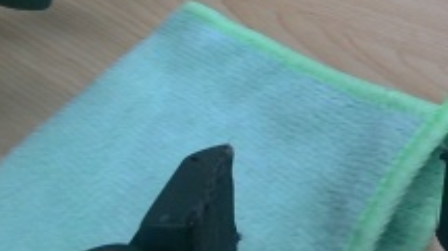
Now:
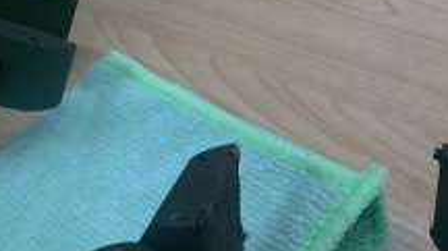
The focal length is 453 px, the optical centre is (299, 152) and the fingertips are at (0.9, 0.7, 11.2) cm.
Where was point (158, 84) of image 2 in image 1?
[237, 29]
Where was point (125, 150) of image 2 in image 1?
[206, 89]
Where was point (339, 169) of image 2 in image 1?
[419, 102]
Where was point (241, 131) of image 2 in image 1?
[320, 72]
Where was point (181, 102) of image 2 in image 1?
[260, 46]
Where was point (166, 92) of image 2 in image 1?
[246, 37]
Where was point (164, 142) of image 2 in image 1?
[245, 81]
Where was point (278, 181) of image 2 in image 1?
[360, 115]
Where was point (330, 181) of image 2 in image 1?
[412, 111]
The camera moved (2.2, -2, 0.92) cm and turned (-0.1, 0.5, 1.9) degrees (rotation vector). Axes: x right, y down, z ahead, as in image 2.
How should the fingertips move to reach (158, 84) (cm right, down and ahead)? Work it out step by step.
Same point in image 1: (237, 29)
Lens distortion: small
Corrected for the turn = (237, 29) rotated by (0.1, -0.5, -1.9) degrees = (229, 30)
Disparity in x = 229 − 158 = 71 px
Pixels from centre = 229 − 299 = -70 px
Depth = (focal length × move right − pixels from centre × move ahead) / disparity = (453 × 2.2 − (-70) × 0.92) / 71 = (996.6 − (-64.4)) / 71 = 1061 / 71 = 14.9 cm
Right of the camera = (x − centre x) × depth / focal length = (158 − 299) × 14.9 / 453 = -4.6 cm
Down from the camera = (y − centre y) × depth / focal length = (84 − 152) × 14.9 / 453 = -2.2 cm
From the fingertips = (right, down, depth) − fingertips = (-4.6, -2.2, 14.9) − (0.9, 0.7, 11.2) = (-5.5, -2.9, 3.7) cm
Between the fingers? no
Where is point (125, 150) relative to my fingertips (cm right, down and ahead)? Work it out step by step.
Same point in image 1: (206, 89)
Lens distortion: small
Corrected for the turn = (206, 89) rotated by (0.1, -0.5, -1.9) degrees = (200, 91)
Disparity in x = 200 − 125 = 75 px
Pixels from centre = 200 − 299 = -99 px
Depth = (focal length × move right − pixels from centre × move ahead) / disparity = (453 × 2.2 − (-99) × 0.92) / 75 = (996.6 − (-91.08)) / 75 = 1087.68 / 75 = 14.5 cm
Right of the camera = (x − centre x) × depth / focal length = (125 − 299) × 14.5 / 453 = -5.6 cm
Down from the camera = (y − centre y) × depth / focal length = (150 − 152) × 14.5 / 453 = -0.1 cm
From the fingertips = (right, down, depth) − fingertips = (-5.6, -0.1, 14.5) − (0.9, 0.7, 11.2) = (-6.5, -0.8, 3.3) cm
Between the fingers? no
